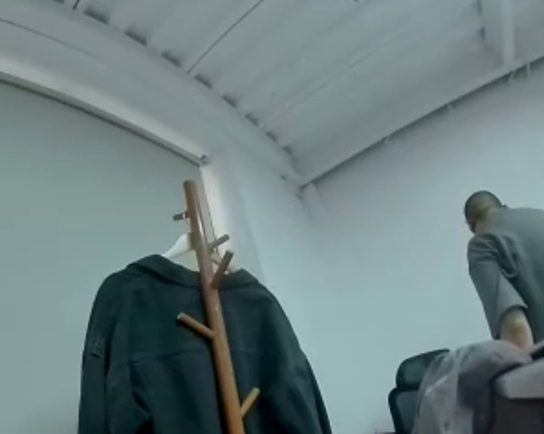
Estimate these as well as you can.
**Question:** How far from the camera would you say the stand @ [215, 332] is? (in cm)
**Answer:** Looks like 53.0 centimetres.

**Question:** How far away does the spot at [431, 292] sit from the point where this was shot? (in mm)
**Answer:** Around 2002 millimetres.

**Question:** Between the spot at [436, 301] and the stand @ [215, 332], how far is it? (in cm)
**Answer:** Straight line: 200.4 centimetres.

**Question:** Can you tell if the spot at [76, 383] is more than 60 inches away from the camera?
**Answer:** no

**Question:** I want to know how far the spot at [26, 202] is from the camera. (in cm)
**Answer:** 82.6 centimetres or so.

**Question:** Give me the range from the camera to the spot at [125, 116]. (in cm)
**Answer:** About 154.6 centimetres.

